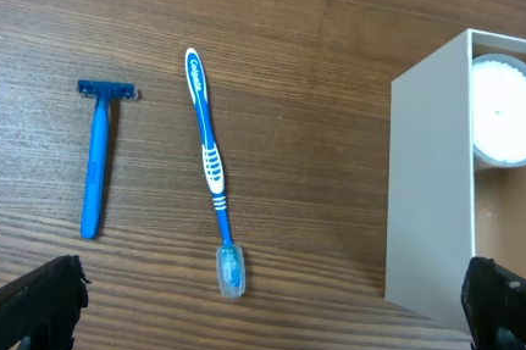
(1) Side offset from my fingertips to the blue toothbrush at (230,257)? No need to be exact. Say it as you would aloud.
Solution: left: thirty-one millimetres
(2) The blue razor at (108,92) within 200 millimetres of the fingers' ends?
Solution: no
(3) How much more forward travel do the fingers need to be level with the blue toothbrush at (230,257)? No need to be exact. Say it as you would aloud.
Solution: one hundred forty millimetres
